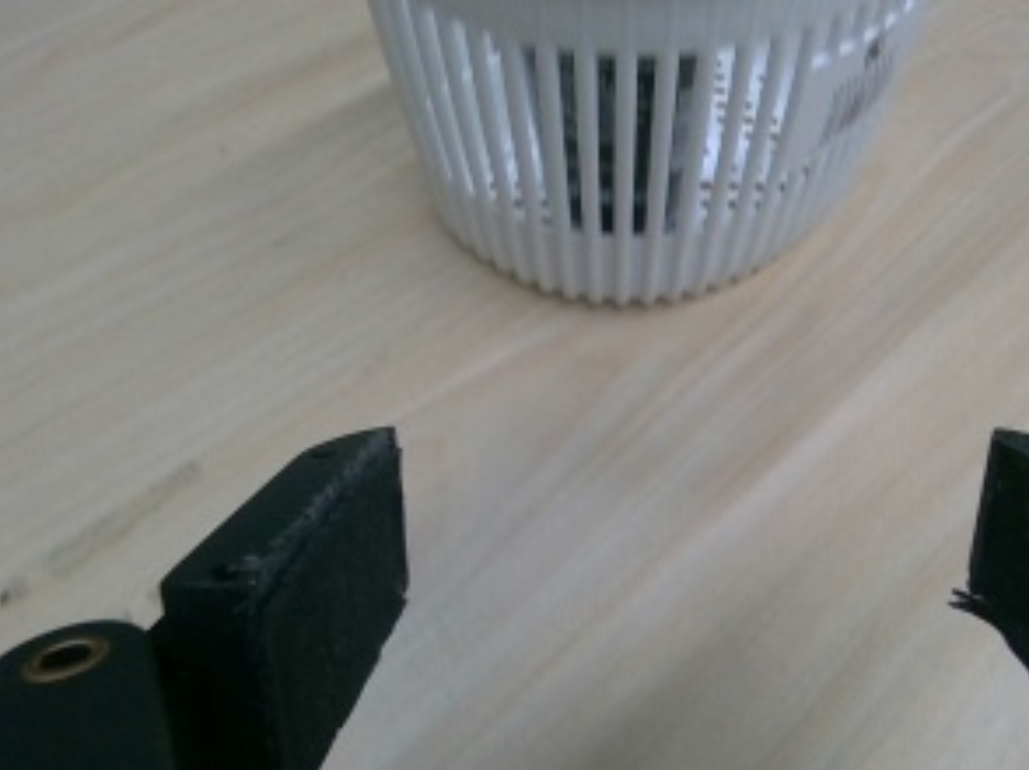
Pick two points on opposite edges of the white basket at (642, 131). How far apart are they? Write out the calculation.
Physical size: about 12.0 cm
Opposite edges: (421, 152), (862, 152)
Size in the image = 862 - 421 = 441 px
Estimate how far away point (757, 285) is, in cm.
22.8
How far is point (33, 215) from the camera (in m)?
0.241
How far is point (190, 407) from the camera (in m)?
0.203
